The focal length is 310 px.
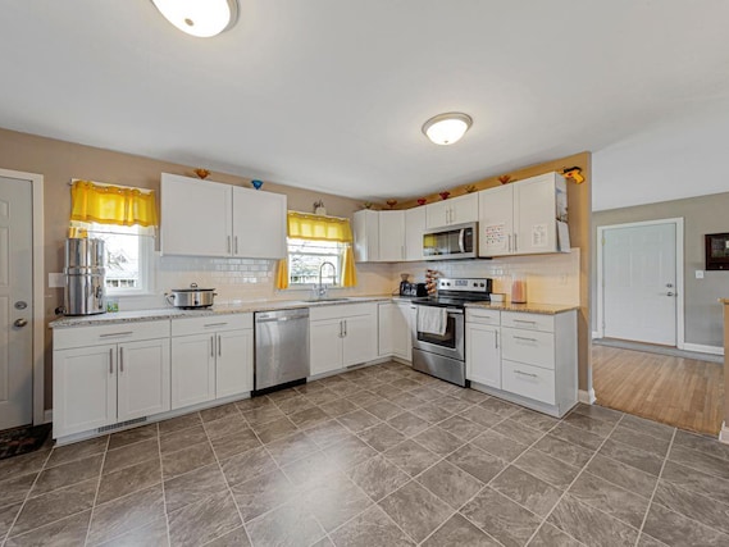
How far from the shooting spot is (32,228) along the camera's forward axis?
2443mm

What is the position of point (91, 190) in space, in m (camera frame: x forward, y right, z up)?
(2.63, -2.40, 0.73)

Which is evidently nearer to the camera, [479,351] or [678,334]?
[479,351]

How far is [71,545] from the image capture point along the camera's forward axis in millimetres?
1368

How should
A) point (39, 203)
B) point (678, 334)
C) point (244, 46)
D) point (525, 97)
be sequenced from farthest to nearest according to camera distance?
1. point (678, 334)
2. point (39, 203)
3. point (525, 97)
4. point (244, 46)

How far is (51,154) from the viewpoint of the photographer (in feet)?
8.31

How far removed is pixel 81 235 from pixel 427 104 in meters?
3.05

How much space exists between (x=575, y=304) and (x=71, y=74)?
4.26 meters

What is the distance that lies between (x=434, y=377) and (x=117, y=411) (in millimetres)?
3041

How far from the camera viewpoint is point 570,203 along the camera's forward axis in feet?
10.2

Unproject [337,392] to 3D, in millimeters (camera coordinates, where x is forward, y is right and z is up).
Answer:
(3196, -285, -1242)

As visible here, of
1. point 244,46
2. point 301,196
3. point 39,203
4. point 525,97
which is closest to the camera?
point 244,46

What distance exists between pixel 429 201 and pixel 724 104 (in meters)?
2.82

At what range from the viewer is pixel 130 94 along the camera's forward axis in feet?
6.41

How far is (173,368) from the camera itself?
2593 mm

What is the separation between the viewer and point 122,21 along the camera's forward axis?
54.9 inches

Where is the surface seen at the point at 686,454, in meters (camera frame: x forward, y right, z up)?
(2.13, 2.16, -1.22)

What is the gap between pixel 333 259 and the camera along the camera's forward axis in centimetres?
446

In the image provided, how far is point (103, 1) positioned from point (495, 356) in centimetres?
361

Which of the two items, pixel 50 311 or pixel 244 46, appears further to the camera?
pixel 50 311

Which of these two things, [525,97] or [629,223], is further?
[629,223]

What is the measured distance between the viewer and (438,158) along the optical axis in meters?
3.13

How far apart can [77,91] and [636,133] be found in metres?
4.16
